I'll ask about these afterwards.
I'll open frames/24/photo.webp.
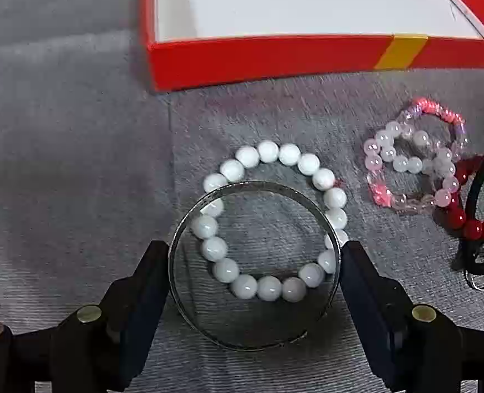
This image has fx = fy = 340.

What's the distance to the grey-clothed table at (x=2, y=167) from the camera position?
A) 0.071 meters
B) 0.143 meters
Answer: B) 0.143 meters
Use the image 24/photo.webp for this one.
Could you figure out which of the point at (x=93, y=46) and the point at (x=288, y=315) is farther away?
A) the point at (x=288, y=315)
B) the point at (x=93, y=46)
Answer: B) the point at (x=93, y=46)
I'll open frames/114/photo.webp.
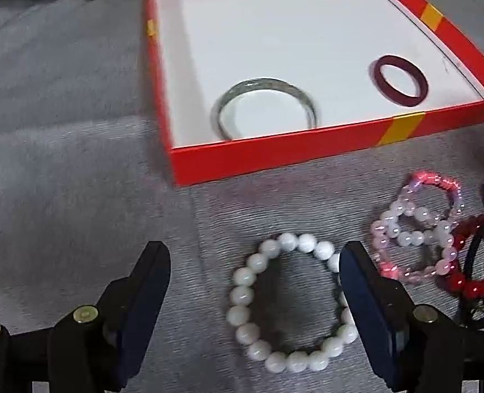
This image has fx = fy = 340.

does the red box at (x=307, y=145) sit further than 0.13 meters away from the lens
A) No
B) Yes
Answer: B) Yes
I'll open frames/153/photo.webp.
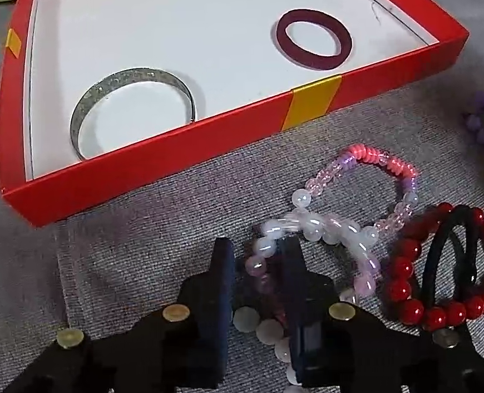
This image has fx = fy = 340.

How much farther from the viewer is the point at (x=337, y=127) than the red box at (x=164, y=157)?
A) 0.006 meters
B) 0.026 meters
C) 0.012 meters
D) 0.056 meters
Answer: B) 0.026 meters
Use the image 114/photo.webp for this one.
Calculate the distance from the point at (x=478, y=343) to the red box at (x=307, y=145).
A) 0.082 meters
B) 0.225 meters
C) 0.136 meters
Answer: C) 0.136 meters
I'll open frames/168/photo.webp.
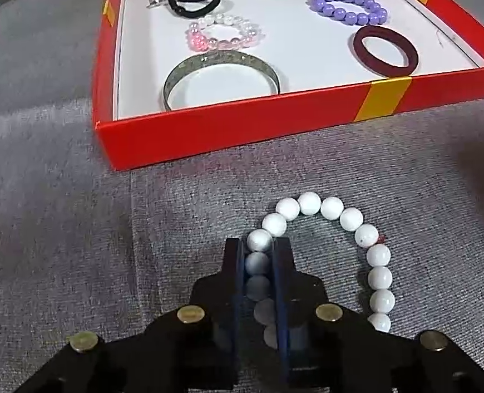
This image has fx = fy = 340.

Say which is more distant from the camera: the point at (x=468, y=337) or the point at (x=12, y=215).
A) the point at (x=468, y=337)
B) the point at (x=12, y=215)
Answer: B) the point at (x=12, y=215)
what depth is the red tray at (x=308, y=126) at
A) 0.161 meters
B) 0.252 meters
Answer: A) 0.161 meters
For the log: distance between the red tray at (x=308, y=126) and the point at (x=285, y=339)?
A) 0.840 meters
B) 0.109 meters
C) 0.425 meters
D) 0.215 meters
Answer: B) 0.109 meters
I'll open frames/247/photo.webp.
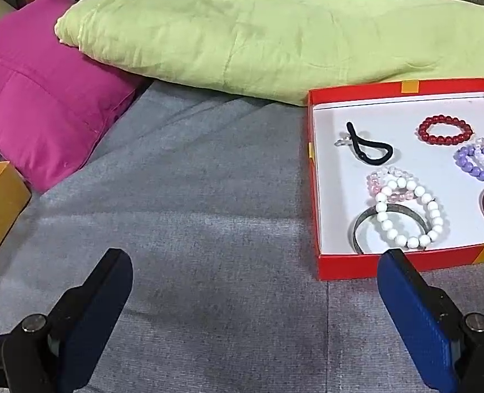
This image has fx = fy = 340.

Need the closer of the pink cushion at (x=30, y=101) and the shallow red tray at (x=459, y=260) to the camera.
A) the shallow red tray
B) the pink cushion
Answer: A) the shallow red tray
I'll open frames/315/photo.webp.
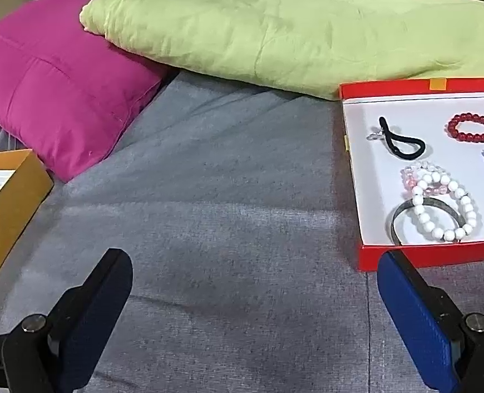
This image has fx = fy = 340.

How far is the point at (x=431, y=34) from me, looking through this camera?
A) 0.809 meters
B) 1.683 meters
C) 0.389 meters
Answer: C) 0.389 meters
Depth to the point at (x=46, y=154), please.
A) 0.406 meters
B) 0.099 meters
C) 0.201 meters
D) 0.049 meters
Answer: A) 0.406 meters
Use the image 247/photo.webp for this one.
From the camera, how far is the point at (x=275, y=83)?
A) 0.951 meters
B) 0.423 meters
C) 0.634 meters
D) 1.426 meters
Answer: B) 0.423 meters
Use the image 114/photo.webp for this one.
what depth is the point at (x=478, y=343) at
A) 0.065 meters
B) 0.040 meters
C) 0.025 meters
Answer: A) 0.065 meters
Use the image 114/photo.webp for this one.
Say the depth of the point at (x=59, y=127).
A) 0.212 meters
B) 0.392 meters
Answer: A) 0.212 meters
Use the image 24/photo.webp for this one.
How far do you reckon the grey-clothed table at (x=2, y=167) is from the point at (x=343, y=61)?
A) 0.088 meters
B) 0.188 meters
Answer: B) 0.188 meters
